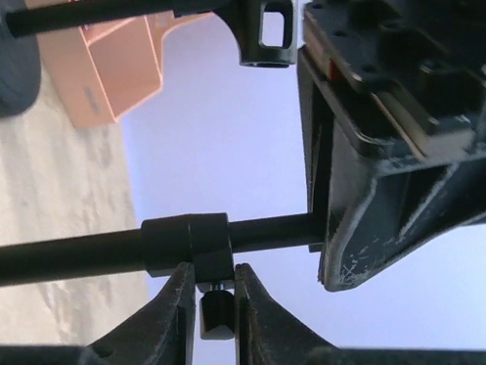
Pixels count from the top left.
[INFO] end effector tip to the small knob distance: 1.7 cm
